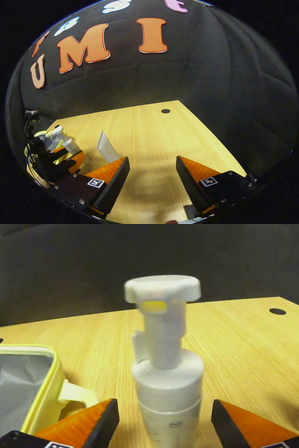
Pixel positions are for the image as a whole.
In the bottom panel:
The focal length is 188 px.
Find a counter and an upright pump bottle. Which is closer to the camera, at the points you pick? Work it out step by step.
Counter: at (247, 353), depth ≈ 32.8 cm
Upright pump bottle: at (168, 389), depth ≈ 9.8 cm
Comparison: 9.8 < 32.8
Closer: upright pump bottle
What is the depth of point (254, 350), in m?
0.336
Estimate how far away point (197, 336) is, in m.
0.395
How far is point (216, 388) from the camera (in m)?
0.256
